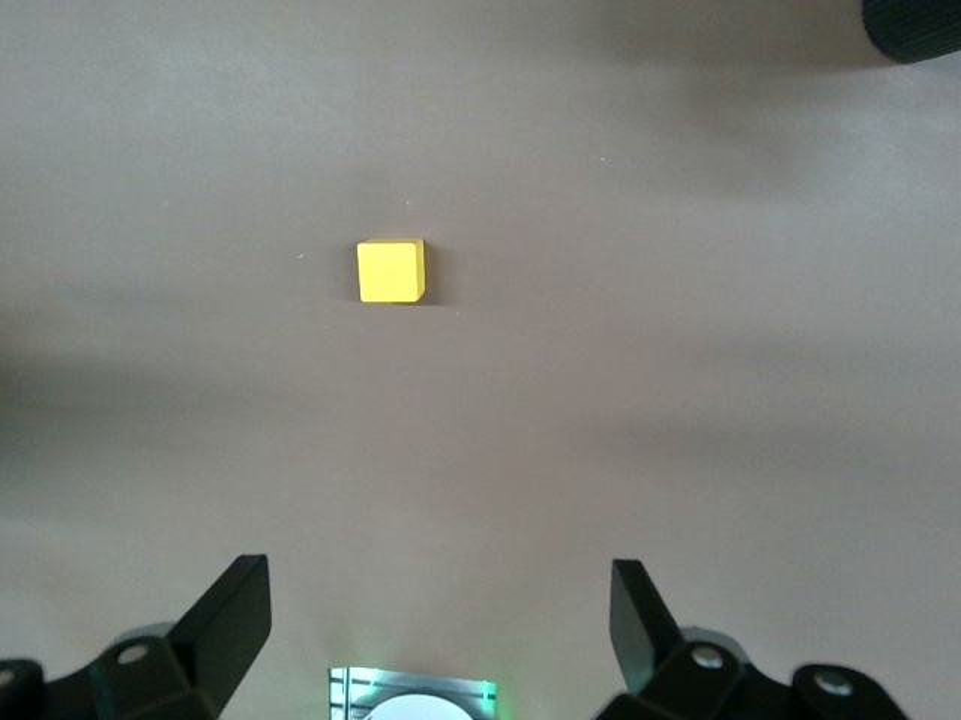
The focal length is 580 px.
Input: how much do we shift the wrist sideways to center the fingers on the yellow block
No need to be exact.
Output: 0.07 meters left
Input: What's the distance from my viewpoint to the yellow block? No need to be exact.
Output: around 0.49 meters
Input: Up or down from the gripper's aim in the wrist cam: how far to the yellow block? No need to be exact.
Output: 0.10 meters up
